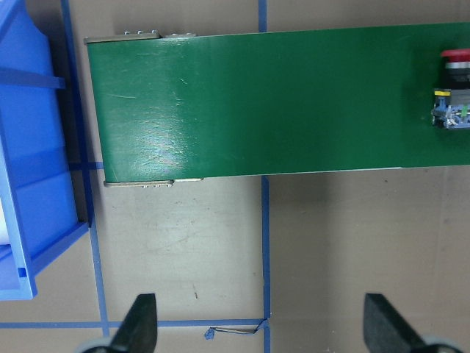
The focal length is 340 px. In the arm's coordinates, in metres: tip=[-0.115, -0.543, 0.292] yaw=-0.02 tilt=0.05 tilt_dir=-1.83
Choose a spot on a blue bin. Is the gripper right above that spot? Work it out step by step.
Blue bin: pixel (40, 224)
Spot straight below the gripper: (250, 184)
Gap right in the picture ≈ -0.236 m
Gap up in the picture ≈ -0.025 m
Picture right, in the arm's axes = (cos(yaw), sin(yaw)) = (cos(-0.02), sin(-0.02)) = (1.000, -0.020)
Picture up, in the arm's axes = (-sin(yaw), cos(yaw)) = (0.020, 1.000)
Move = gap right * picture right + gap up * picture up = -0.236 * (1.000, -0.020) + (-0.025) * (0.020, 1.000) = (-0.236, -0.020) m
Target = tip + move = (-0.115, -0.543) + (-0.236, -0.020) = (-0.351, -0.563) m
Length of the move = sqrt((-0.236)^2 + (-0.020)^2) = 0.237 m
Lined up (within 0.02 m)? 0.237 >= 0.02, so no
